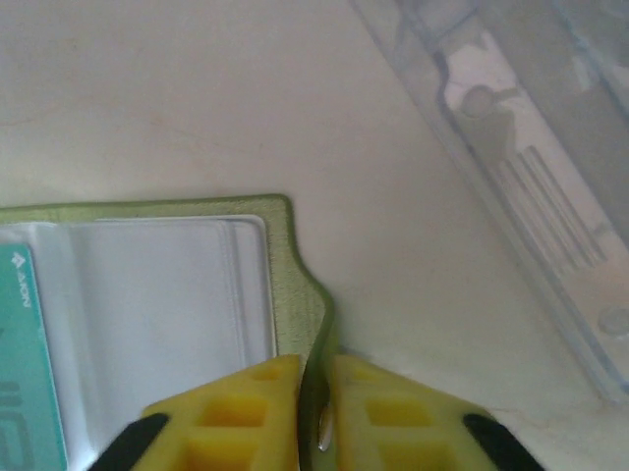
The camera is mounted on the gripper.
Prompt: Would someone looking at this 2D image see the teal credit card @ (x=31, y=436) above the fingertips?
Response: no

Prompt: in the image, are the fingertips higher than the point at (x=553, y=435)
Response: yes

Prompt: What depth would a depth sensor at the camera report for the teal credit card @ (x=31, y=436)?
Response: 14.3 centimeters

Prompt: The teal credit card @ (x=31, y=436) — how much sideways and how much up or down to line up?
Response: left: 10.7 centimeters, down: 5.9 centimeters

